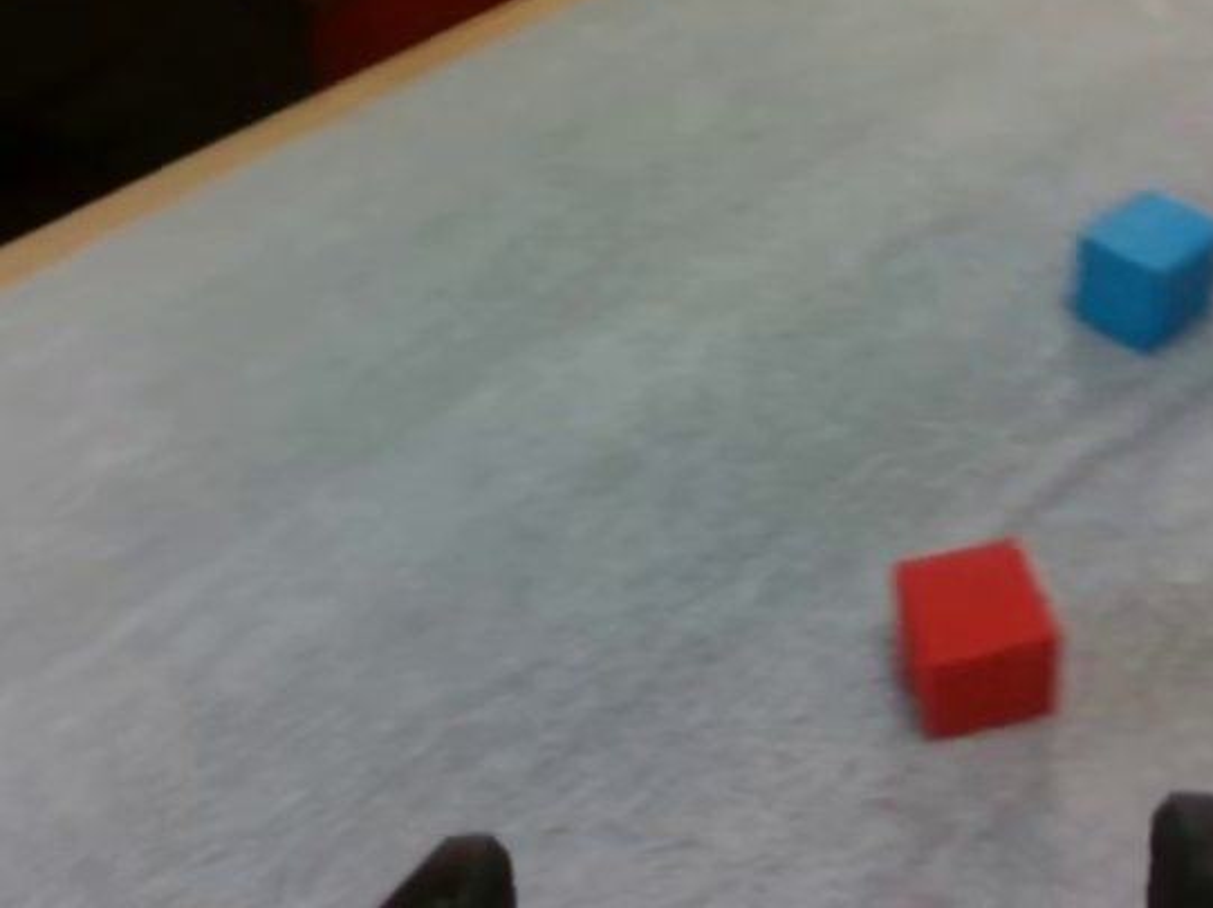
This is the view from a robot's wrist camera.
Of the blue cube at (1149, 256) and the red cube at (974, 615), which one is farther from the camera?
The blue cube.
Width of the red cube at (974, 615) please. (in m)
About 0.042m.
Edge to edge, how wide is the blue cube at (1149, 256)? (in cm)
About 5.0cm.
